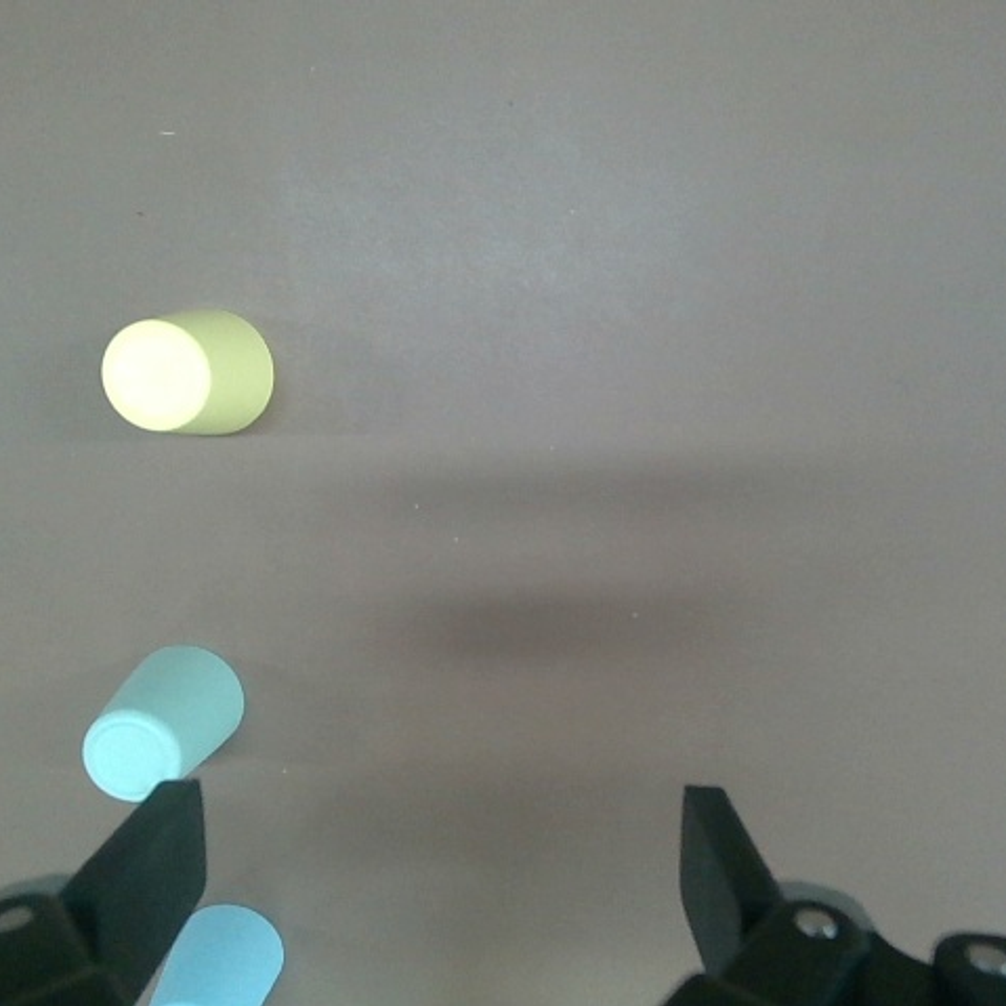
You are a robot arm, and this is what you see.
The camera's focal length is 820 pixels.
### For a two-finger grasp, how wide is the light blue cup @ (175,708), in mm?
65 mm.

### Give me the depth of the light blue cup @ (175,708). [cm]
46.8 cm.

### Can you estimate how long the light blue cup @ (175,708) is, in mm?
101 mm.

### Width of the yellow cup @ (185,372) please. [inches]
2.5 in.

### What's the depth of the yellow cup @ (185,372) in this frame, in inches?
16.2 in.

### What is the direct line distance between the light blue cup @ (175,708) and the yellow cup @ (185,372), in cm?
19.5 cm.

